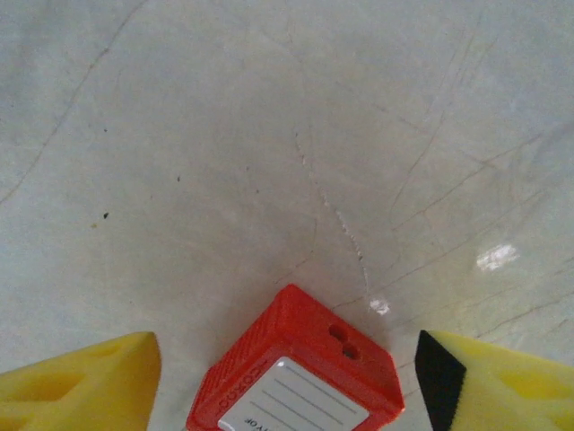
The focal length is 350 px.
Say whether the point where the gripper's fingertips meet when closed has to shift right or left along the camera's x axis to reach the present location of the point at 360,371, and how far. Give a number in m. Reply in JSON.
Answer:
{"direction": "right", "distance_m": 0.017}

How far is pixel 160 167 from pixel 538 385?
97 mm

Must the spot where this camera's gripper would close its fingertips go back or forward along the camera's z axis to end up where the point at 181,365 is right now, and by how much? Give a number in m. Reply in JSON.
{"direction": "forward", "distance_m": 0.020}

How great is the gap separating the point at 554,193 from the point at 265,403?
0.087m

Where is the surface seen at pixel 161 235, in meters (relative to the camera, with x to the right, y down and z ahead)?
(-0.034, 0.005, 0.098)

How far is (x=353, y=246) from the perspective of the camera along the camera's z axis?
0.306 feet

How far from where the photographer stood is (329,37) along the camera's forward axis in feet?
0.254

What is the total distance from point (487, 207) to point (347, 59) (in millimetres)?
49

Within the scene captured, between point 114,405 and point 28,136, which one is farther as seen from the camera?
point 28,136

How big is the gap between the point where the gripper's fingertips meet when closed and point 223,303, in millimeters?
24

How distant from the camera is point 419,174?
0.280ft

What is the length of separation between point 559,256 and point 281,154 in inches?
2.95

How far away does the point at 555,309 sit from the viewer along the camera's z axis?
0.306 feet

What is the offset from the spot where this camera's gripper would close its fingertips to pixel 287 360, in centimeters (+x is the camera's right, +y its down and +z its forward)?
(0.0, -0.1, -1.0)

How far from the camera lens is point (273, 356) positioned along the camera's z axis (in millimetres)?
82

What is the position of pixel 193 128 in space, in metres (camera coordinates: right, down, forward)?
(-0.022, -0.022, 0.087)

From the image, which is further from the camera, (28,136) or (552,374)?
(28,136)

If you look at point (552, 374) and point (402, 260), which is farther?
point (402, 260)

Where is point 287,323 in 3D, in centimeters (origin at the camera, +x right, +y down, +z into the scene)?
(0.1, 2.5, 8.4)

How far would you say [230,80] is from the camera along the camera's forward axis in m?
0.082

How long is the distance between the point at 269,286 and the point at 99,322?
5.7 cm

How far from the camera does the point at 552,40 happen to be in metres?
0.073

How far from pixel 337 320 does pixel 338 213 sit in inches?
1.20

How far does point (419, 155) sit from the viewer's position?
8.4 centimetres

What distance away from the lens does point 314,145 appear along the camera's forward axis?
0.085 meters
